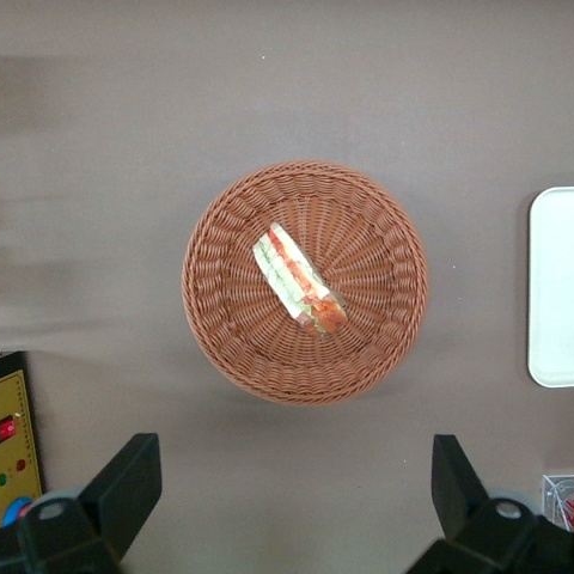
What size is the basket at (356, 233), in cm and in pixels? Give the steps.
Real size ≈ 29.1 cm
Edge pixels: (219, 369), (391, 197)
Apparent size = √((391 − 219)² + (369 − 197)²) = 243 px
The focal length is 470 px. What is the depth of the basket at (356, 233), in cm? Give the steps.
Depth = focal length × real size / apparent size = 470 × 29.1 / 243 = 56.3 cm
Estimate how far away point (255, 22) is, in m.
0.572
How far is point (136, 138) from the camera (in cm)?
58.4
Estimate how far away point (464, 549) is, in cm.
8.6
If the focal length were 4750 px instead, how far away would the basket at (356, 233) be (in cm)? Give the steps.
Depth = focal length × real size / apparent size = 4750 × 29.1 / 243 = 568.8 cm
